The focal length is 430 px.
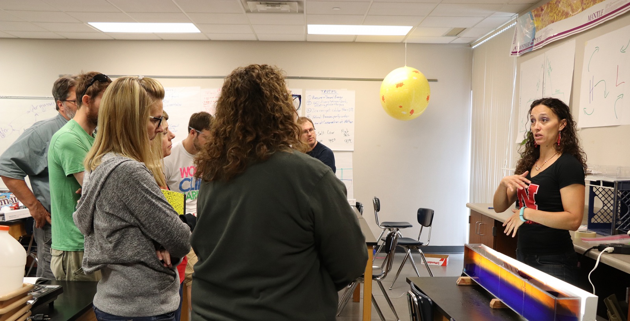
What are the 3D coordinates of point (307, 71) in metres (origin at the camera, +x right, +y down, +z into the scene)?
(-0.09, -1.13, 5.43)

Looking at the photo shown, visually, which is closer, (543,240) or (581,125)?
(543,240)

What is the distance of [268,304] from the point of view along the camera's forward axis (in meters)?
1.05

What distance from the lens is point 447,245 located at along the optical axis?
561 cm

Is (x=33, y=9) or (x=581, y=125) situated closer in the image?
(x=581, y=125)

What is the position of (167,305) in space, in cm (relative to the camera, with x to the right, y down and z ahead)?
(-45, 44, 131)

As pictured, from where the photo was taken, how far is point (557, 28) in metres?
3.46

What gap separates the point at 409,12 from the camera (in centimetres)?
419

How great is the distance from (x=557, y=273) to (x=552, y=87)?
2.12 metres

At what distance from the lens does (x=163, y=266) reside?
4.22ft

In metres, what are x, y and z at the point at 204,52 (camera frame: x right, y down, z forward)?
(-1.40, -1.36, 5.41)

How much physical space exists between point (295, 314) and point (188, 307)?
6.85ft

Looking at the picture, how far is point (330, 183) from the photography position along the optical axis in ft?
3.51

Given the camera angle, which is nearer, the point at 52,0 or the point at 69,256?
the point at 69,256

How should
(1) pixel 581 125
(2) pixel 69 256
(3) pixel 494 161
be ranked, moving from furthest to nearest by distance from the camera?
(3) pixel 494 161 > (1) pixel 581 125 > (2) pixel 69 256

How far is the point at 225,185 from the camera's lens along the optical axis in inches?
43.7

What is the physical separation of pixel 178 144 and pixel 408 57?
11.6ft

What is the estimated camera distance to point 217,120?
1166mm

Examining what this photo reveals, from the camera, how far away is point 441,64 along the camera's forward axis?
5449 mm

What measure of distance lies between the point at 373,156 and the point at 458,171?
1104 millimetres

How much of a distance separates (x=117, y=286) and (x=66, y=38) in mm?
5114

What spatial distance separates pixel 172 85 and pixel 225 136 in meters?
4.62

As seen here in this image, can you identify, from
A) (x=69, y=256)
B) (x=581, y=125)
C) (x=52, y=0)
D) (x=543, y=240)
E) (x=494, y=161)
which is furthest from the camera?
(x=494, y=161)
